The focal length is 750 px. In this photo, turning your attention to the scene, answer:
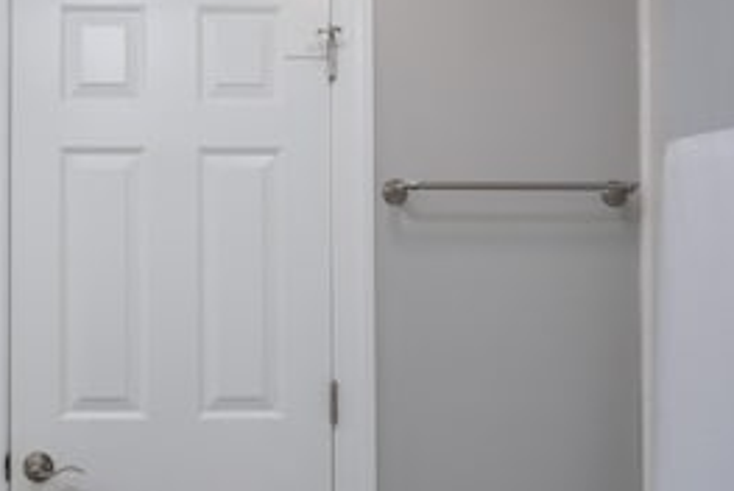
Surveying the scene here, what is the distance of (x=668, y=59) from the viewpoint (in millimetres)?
1763

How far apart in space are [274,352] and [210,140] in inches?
19.4

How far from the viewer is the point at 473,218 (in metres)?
1.81

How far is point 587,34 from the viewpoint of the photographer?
6.34 feet

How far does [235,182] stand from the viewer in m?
1.67

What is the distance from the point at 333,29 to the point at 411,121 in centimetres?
27

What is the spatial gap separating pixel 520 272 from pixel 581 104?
0.40m

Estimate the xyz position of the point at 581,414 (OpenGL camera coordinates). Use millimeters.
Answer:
(450, -386, -1843)

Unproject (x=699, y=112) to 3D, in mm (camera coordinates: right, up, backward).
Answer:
(580, 236, -1641)

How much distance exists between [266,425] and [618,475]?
80cm

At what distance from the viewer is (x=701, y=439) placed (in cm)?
154

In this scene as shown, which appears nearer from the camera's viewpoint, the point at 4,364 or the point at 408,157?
the point at 4,364

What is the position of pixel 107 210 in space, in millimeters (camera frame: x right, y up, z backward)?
(-572, 79, -1580)

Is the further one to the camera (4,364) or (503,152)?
(503,152)

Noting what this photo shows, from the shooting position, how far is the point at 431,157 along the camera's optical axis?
1.80 meters

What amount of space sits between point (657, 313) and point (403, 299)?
0.52m

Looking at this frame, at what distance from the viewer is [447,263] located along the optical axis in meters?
1.79

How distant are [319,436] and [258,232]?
473mm

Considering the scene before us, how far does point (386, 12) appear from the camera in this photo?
1802 millimetres

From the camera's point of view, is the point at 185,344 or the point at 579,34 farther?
the point at 579,34

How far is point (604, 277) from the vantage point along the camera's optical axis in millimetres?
1883
